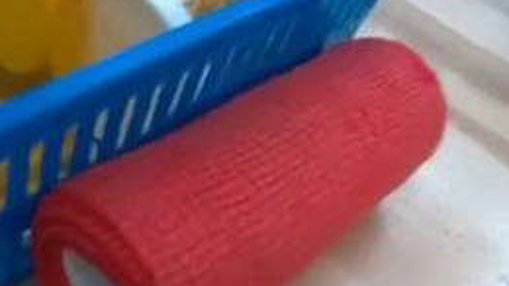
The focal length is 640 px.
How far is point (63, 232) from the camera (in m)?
0.11
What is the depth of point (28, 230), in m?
0.12
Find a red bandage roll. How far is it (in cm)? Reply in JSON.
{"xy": [177, 234], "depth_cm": 10.4}
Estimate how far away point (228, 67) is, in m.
0.13
